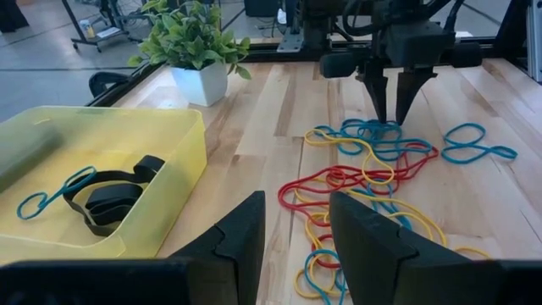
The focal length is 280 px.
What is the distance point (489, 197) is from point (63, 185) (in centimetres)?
47.1

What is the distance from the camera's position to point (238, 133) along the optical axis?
389 mm

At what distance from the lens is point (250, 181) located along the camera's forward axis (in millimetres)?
310

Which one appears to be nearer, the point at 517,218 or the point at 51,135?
the point at 517,218

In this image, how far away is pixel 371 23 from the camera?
326 mm

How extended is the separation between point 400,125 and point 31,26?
17.078 feet

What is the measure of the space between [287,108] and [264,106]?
0.038 meters

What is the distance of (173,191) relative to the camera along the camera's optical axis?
266 mm

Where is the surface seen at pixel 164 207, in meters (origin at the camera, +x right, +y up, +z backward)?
(-0.101, -0.049, -0.255)

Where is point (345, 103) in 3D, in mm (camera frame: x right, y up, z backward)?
(113, 80, -431)

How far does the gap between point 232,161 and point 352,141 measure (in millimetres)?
155

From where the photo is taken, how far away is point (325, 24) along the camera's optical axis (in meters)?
0.543

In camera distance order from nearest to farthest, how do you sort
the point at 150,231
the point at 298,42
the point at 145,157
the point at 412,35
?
the point at 150,231, the point at 412,35, the point at 145,157, the point at 298,42

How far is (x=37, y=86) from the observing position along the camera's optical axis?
2664mm

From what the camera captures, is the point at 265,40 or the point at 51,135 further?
the point at 265,40

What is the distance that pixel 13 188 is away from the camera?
0.331 metres

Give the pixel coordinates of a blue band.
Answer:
(57, 195)

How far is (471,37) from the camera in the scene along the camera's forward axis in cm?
54.9
